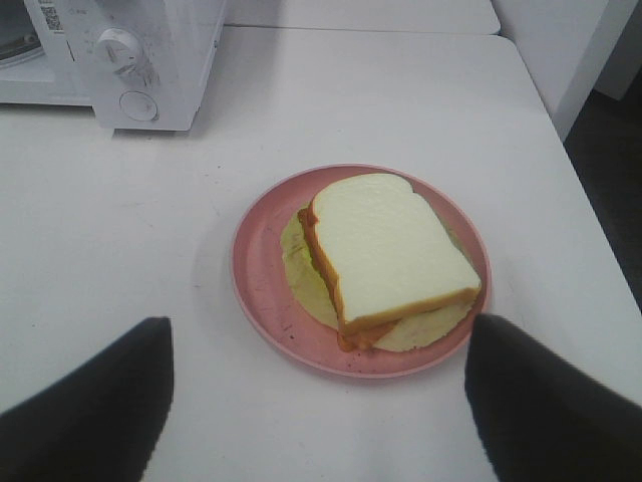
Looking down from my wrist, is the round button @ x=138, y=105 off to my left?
Yes
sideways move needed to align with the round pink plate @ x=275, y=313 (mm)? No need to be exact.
31 mm to the left
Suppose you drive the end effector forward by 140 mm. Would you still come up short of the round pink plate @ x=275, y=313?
Yes
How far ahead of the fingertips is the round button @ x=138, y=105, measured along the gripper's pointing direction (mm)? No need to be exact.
401 mm
